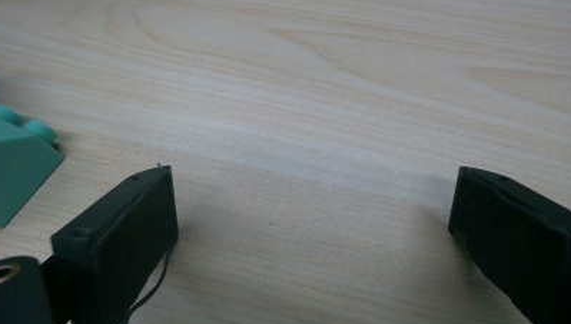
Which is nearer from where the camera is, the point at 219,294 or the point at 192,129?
the point at 219,294

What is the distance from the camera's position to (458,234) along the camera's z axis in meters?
0.10

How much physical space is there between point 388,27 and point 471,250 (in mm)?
105

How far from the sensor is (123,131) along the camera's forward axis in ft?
0.38

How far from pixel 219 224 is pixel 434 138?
0.274ft

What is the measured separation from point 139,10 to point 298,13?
3.04 inches

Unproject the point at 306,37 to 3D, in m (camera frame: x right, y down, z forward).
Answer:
(0.010, -0.056, 0.140)

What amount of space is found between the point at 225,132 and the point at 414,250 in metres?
0.08

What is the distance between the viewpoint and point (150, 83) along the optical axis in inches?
5.02

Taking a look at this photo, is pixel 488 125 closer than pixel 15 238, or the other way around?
pixel 15 238

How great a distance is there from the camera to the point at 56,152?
10.7 centimetres

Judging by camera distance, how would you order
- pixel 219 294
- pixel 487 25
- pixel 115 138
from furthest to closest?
pixel 487 25 → pixel 115 138 → pixel 219 294

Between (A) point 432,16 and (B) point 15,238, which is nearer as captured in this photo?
(B) point 15,238

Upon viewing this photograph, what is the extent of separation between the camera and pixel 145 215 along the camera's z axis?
0.07m

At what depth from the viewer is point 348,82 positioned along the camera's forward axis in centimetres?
12.8

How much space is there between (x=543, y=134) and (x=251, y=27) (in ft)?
0.42

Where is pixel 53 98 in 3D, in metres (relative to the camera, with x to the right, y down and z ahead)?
(-0.094, -0.026, 0.124)

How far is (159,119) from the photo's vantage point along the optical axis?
0.12 meters

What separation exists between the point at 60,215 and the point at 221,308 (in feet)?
0.20

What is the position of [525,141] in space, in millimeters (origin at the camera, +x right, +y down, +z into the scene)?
(90, -8, 115)

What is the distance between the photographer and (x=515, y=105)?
123 millimetres

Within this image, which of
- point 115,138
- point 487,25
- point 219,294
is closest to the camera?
point 219,294

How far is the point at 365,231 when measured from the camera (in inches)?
3.91
